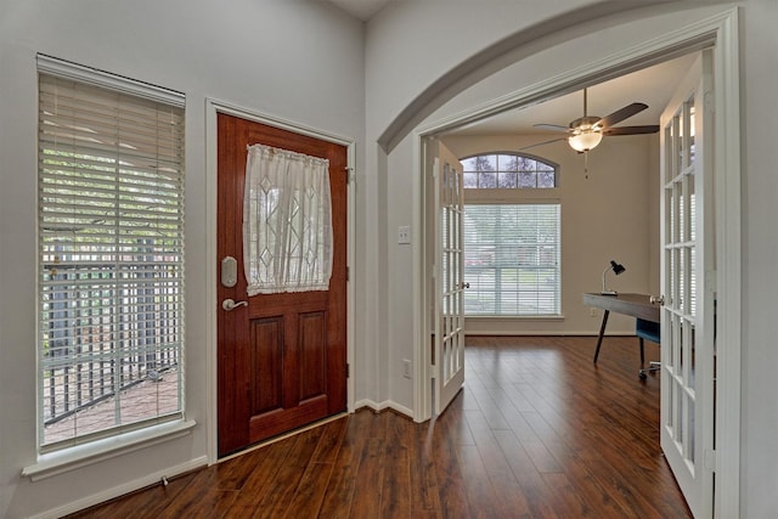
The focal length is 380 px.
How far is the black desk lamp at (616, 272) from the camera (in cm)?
427.3
